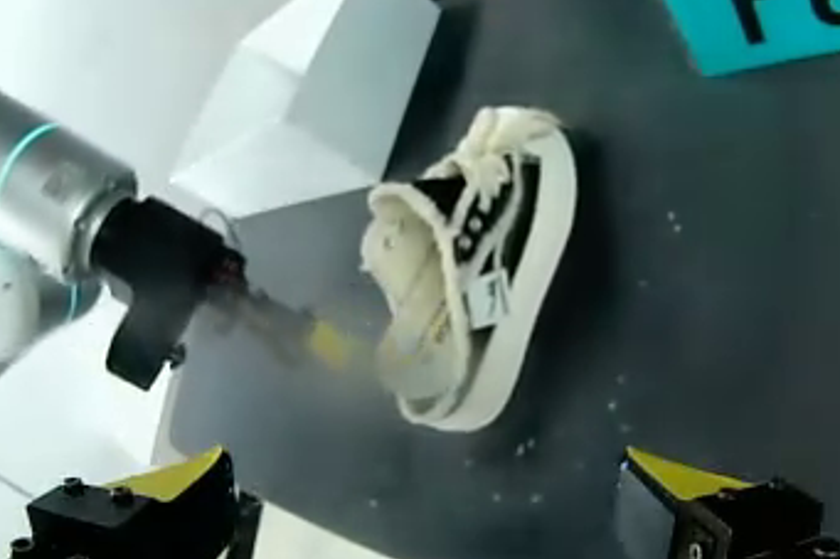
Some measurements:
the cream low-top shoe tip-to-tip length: 23.9 centimetres.
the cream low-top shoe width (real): 14.2 centimetres.
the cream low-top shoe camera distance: 34.3 centimetres.
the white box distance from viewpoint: 52.1 centimetres.
